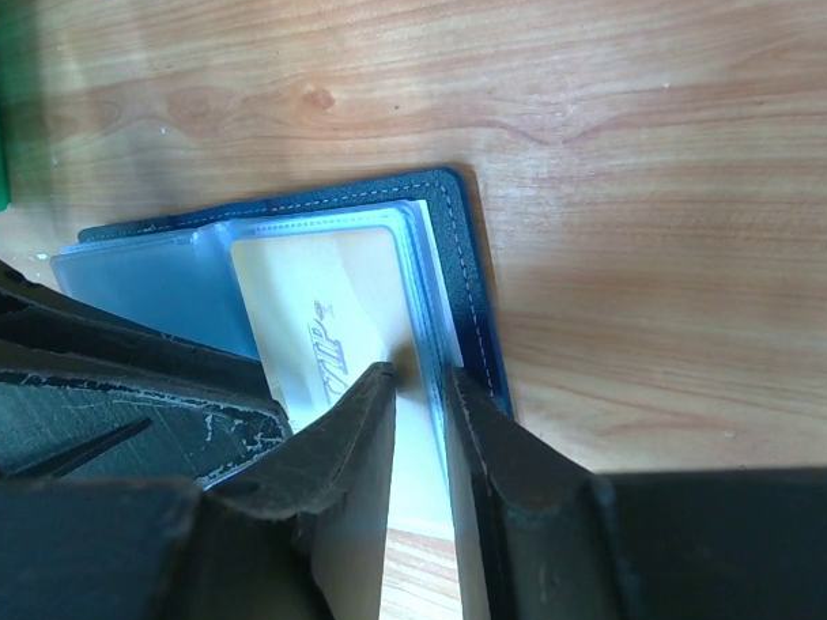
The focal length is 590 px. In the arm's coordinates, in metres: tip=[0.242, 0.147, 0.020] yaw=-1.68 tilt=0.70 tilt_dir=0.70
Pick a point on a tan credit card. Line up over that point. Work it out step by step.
Tan credit card: at (321, 283)
Where the gripper would land: (408, 374)
Error right in the image ≈ -0.025 m
Error up in the image ≈ 0.020 m
Image right, in the arm's axes = (cos(yaw), sin(yaw)) = (cos(-1.68), sin(-1.68)) = (-0.109, -0.994)
Image up, in the arm's axes = (-sin(yaw), cos(yaw)) = (0.994, -0.109)
Move = error right × image right + error up × image up = -0.025 × (-0.109, -0.994) + 0.020 × (0.994, -0.109) = (0.023, 0.023) m
New position = tip + move = (0.242, 0.147) + (0.023, 0.023) = (0.265, 0.170) m
Length of the move = √(0.023² + 0.023²) = 0.033 m
Already lined up (within 0.02 m)? 0.033 ≥ 0.02, so no
